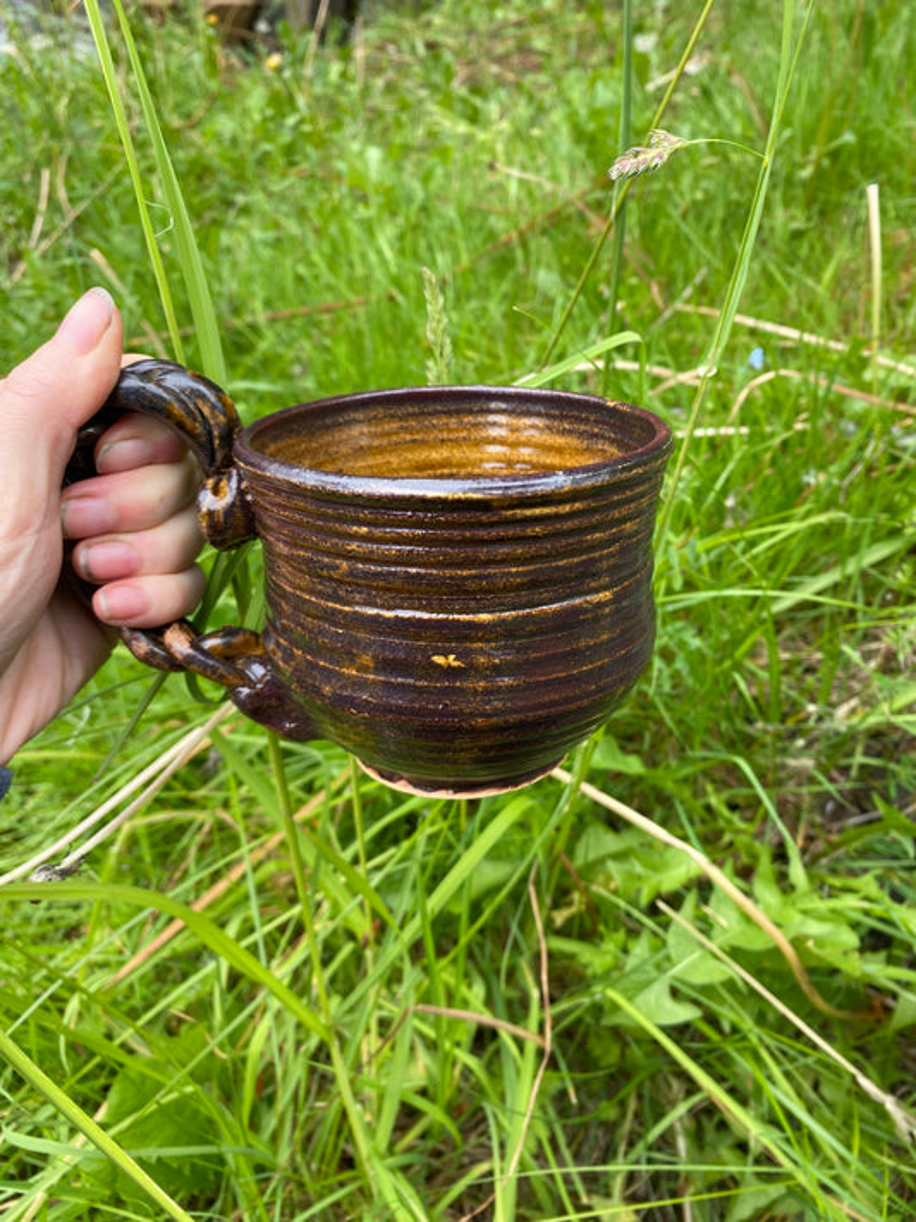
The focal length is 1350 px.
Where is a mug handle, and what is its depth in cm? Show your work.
Position in the image: (219, 531)
Edges: (150, 363), (256, 720)
Size in the image = √((256 − 150)² + (720 − 363)²) = 372 px
True size ≈ 10.4 cm
Depth = focal length × true size / size in the image = 1350 × 10.4 / 372 = 37.7 cm
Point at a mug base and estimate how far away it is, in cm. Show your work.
Position in the image: (458, 789)
Edges: (368, 775), (562, 760)
Size in the image = √((562 − 368)² + (775 − 760)²) = 195 px
True size ≈ 5.6 cm
Depth = focal length × true size / size in the image = 1350 × 5.6 / 195 = 38.8 cm
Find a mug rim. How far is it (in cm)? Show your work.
Position in the image: (454, 483)
Edges: (234, 449), (671, 446)
Size in the image = √((671 − 234)² + (449 − 446)²) = 437 px
True size ≈ 10.5 cm
Depth = focal length × true size / size in the image = 1350 × 10.5 / 437 = 32.4 cm
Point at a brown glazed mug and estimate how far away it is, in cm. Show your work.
Position in the image: (425, 568)
Edges: (69, 475), (652, 624)
Size in the image = √((652 − 69)² + (624 − 475)²) = 602 px
True size ≈ 15.5 cm
Depth = focal length × true size / size in the image = 1350 × 15.5 / 602 = 34.8 cm
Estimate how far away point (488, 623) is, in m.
0.332
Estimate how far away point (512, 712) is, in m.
0.341
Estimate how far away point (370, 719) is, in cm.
35.0
